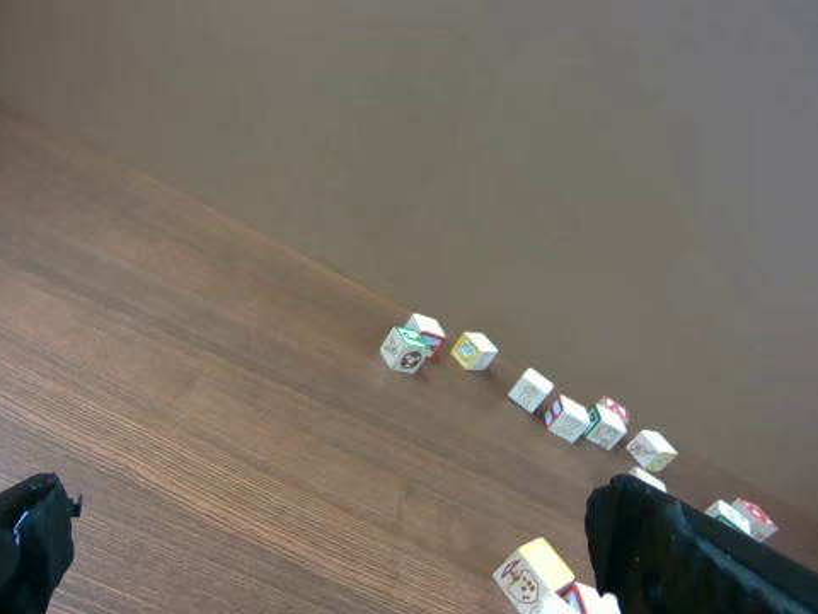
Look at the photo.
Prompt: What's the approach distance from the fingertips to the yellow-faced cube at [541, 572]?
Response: 15.5 cm

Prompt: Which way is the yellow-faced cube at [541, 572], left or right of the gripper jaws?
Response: right

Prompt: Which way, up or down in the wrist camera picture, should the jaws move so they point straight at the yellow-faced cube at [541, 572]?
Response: down

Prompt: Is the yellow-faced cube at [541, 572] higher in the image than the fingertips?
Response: no

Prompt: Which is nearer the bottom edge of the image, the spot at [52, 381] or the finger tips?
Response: the finger tips

